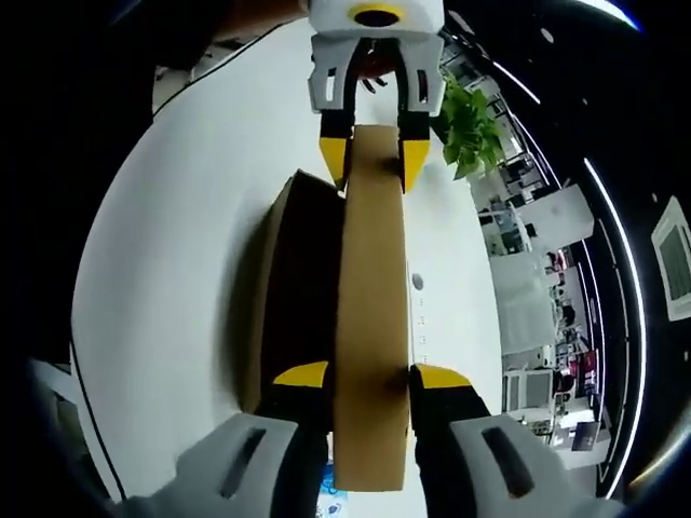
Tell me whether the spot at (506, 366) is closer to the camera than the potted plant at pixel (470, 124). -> No
